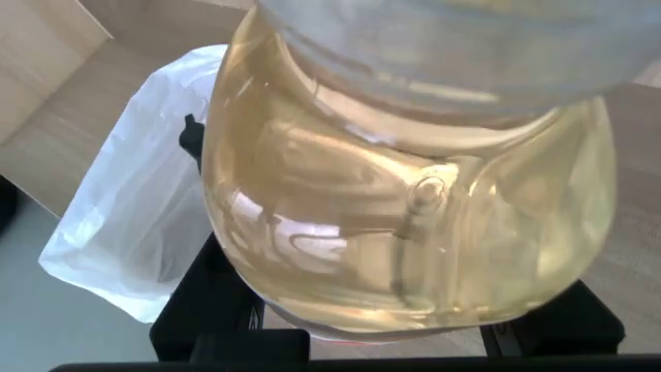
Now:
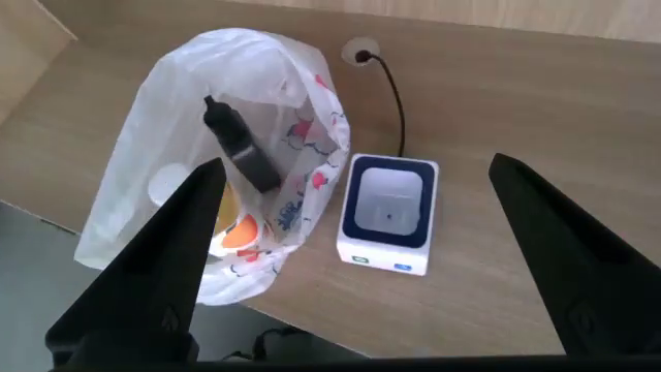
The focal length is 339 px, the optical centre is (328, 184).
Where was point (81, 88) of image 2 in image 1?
[105, 86]
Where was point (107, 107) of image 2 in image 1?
hidden
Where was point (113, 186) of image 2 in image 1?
[86, 195]
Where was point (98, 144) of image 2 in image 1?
hidden
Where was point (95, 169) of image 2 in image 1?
hidden
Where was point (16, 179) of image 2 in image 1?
[32, 166]
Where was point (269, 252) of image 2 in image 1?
hidden
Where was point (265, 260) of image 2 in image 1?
hidden
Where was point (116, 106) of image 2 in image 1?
hidden
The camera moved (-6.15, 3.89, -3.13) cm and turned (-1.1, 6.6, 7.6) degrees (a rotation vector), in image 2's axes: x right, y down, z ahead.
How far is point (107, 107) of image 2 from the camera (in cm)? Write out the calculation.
In image 1: hidden, so can't triangulate
Estimated depth ≈ 56.8 cm
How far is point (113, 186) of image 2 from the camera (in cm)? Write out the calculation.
In image 1: (86, 195)
Lens distortion: small
Without the rotation = (86, 195) rotated by (1.1, -6.6, -7.6) degrees = (26, 227)
Parallax in x = 26 - 113 = -87 px
Pixels from centre = 26 - 328 = -302 px
Depth = (focal length × move right - pixels from centre × move ahead) / parallax = (339 × (-6.15) - (-302) × (-3.13)) / (-87) = (-2084.85 - 945.26) / (-87) = -3030.11 / (-87) = 34.8 cm
